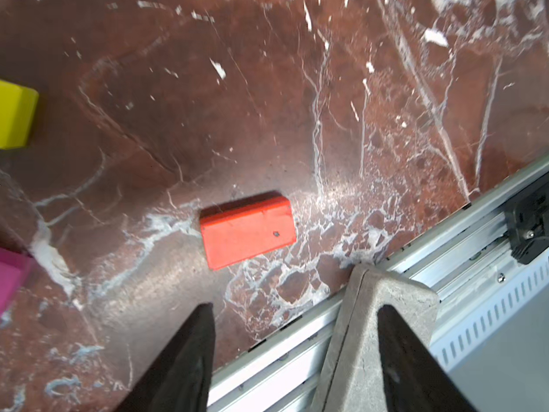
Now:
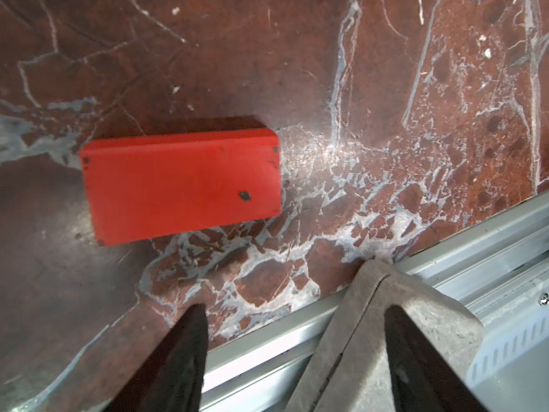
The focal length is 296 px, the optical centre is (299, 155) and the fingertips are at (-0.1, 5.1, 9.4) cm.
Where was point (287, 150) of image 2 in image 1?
[295, 205]
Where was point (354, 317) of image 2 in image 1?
[353, 301]
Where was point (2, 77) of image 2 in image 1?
[161, 197]
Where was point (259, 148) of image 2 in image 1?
[280, 207]
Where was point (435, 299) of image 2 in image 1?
[398, 279]
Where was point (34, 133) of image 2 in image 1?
[174, 221]
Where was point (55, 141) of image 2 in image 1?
[183, 223]
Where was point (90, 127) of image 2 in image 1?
[197, 213]
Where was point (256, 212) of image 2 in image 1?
[283, 243]
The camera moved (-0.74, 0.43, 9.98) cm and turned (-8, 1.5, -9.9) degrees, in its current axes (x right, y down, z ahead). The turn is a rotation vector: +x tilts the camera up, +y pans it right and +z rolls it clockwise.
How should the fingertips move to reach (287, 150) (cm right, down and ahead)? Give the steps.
In image 1: (295, 205)
Lens distortion: small, but non-square pixels can throw off triangulation
Depth by eye ≈ 12.4 cm
Right of the camera = (x - centre x) × depth / focal length = (287 - 299) × 12.4 / 296 = -0.5 cm
Down from the camera = (y - centre y) × depth / focal length = (150 - 155) × 12.4 / 296 = -0.2 cm
Offset = (right, down, depth) - fingertips = (-0.5, -0.2, 12.4) - (-0.1, 5.1, 9.4) = (-0.4, -5.3, 3.0) cm
Would closing now pinch that exact spot? no
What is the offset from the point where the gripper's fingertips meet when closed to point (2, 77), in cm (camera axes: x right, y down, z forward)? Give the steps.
In image 1: (161, 197)
Lens distortion: small
Without the rotation = (161, 197) rotated by (8, -1.5, 9.9) degrees = (150, 131)
Disparity in x = 150 - 2 = 148 px
Pixels from centre = 150 - 299 = -149 px
Depth = (focal length × move right - pixels from centre × move ahead) / disparity = (296 × (-0.74) - (-149) × 9.98) / 148 = (-219.04 - (-1487.02)) / 148 = 1267.98 / 148 = 8.6 cm
Right of the camera ≈ -8.6 cm
Down from the camera ≈ -2.1 cm
Offset = (right, down, depth) - fingertips = (-8.6, -2.1, 8.6) - (-0.1, 5.1, 9.4) = (-8.5, -7.2, -0.8) cm
Would closing now pinch that exact spot? no
